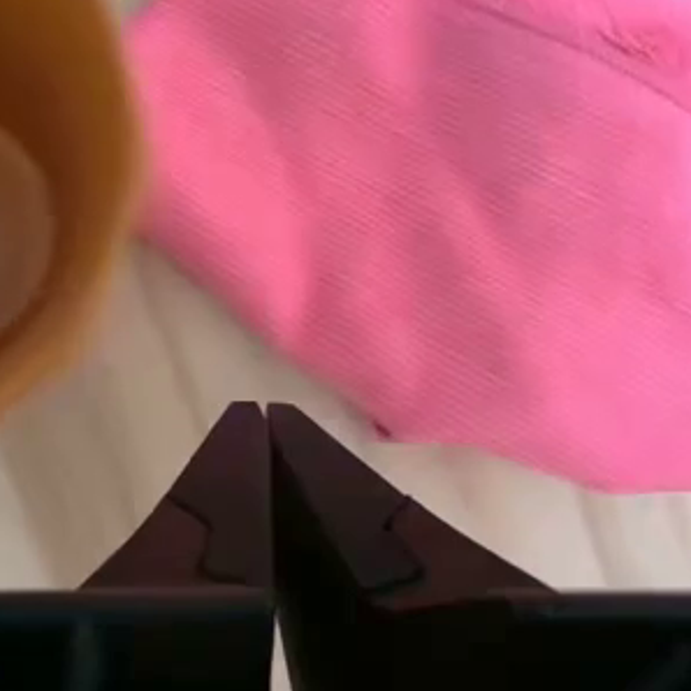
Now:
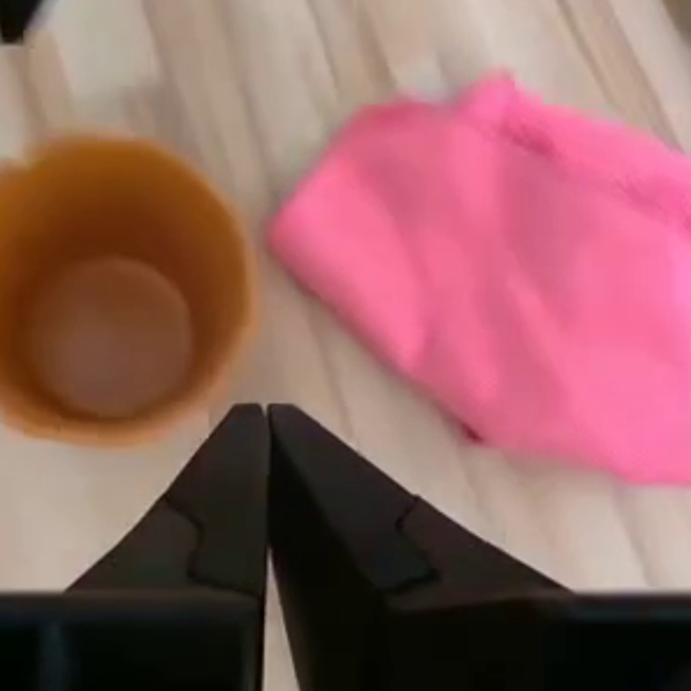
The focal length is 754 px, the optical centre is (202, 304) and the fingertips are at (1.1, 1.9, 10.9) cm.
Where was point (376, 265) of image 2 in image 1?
[238, 181]
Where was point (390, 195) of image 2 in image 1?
[256, 65]
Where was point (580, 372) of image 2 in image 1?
[544, 330]
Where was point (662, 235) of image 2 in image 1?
[663, 113]
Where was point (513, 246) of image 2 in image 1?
[443, 141]
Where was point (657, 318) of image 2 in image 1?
[654, 246]
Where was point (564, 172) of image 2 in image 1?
[519, 18]
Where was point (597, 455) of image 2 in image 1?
[564, 454]
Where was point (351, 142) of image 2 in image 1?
out of view
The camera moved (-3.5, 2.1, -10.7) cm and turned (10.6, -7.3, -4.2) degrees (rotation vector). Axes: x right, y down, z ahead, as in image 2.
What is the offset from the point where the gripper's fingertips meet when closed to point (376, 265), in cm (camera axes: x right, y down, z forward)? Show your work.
In image 1: (238, 181)
Lens distortion: small
With the camera's turn undone = (238, 181) rotated by (-10.6, 7.3, 4.2) degrees = (338, 327)
Disparity in y = 327 - 265 = 62 px
Pixels from centre = 327 - 304 = 23 px
Depth = (focal length × move down - pixels from centre × move ahead) / disparity = (754 × 2.1 - 23 × (-10.7)) / 62 = (1583.4 - (-246.1)) / 62 = 1829.5 / 62 = 29.5 cm
Right of the camera = (x - centre x) × depth / focal length = (376 - 202) × 29.5 / 754 = 6.8 cm
Down from the camera = (y - centre y) × depth / focal length = (265 - 304) × 29.5 / 754 = -1.5 cm
From the fingertips = (right, down, depth) - fingertips = (6.8, -1.5, 29.5) - (1.1, 1.9, 10.9) = (5.7, -3.4, 18.6) cm
Would the fingertips close on that exact spot? no
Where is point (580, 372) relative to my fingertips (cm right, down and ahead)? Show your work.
In image 1: (544, 330)
Lens distortion: small
With the camera's turn undone = (544, 330) rotated by (-10.6, 7.3, 4.2) degrees = (671, 511)
Disparity in y = 511 - 372 = 139 px
Pixels from centre = 511 - 304 = 207 px
Depth = (focal length × move down - pixels from centre × move ahead) / disparity = (754 × 2.1 - 207 × (-10.7)) / 139 = (1583.4 - (-2214.9)) / 139 = 3798.3 / 139 = 27.3 cm
Right of the camera = (x - centre x) × depth / focal length = (580 - 202) × 27.3 / 754 = 13.7 cm
Down from the camera = (y - centre y) × depth / focal length = (372 - 304) × 27.3 / 754 = 2.5 cm
From the fingertips = (right, down, depth) - fingertips = (13.7, 2.5, 27.3) - (1.1, 1.9, 10.9) = (12.6, 0.6, 16.4) cm
Would the fingertips close on that exact spot? no
